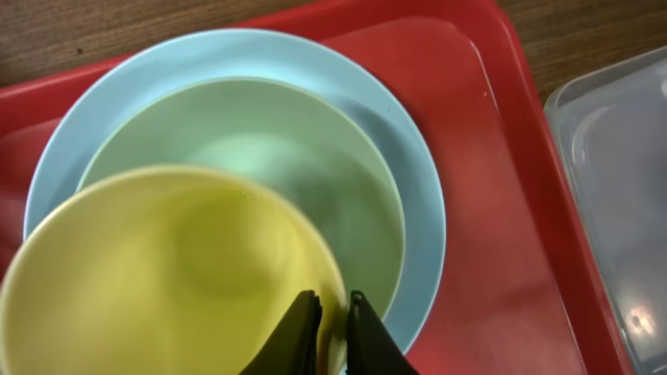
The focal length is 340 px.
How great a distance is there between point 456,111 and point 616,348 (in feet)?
0.492

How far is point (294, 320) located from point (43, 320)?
6.7cm

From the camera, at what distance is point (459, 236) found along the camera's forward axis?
18.3 cm

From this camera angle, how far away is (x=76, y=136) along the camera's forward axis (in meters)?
0.147

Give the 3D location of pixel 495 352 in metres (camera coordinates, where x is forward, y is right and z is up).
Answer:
(0.183, 0.088, -0.090)

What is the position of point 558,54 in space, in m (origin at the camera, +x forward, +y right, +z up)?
(0.195, 0.131, 0.078)

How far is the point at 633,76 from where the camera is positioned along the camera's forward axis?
197 millimetres

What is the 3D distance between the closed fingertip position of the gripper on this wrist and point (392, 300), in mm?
73

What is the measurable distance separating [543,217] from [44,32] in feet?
0.896

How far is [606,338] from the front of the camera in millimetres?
177

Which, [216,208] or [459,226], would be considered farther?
[459,226]

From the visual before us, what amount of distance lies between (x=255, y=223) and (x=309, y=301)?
0.210 ft

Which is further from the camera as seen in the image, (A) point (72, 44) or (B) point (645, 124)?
(B) point (645, 124)

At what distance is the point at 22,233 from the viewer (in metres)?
0.157

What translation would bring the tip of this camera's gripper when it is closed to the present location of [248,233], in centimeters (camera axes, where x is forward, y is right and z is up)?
(4.5, -3.4, 1.5)

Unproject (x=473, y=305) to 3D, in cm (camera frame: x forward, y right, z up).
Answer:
(18.2, 7.6, -6.4)

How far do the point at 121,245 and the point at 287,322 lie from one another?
0.068 metres

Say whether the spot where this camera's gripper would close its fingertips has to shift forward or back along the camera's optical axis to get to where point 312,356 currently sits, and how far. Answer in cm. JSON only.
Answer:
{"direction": "back", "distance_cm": 2.4}

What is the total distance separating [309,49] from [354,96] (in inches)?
1.23

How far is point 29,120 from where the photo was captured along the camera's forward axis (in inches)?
6.13

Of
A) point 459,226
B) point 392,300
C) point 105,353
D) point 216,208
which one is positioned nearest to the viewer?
point 105,353

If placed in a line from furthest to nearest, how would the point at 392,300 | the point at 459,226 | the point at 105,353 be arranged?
the point at 459,226
the point at 392,300
the point at 105,353

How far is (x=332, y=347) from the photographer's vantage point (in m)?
0.085

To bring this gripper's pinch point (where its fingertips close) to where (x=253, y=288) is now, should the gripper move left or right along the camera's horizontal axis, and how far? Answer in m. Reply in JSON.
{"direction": "left", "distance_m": 0.032}

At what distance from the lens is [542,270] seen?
188mm

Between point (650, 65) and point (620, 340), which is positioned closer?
point (620, 340)

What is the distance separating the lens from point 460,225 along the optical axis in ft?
0.600
